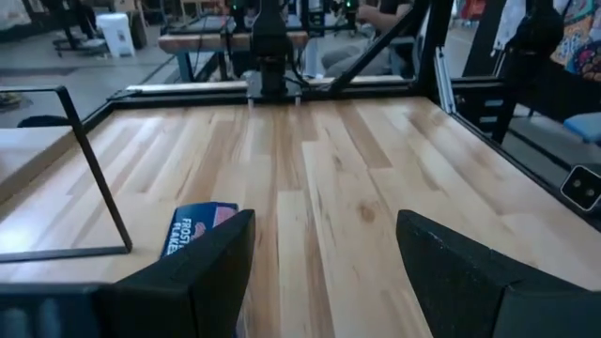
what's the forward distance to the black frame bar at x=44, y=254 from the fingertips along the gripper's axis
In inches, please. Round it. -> ~7 in
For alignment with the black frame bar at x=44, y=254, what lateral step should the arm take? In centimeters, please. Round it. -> left: 29 cm
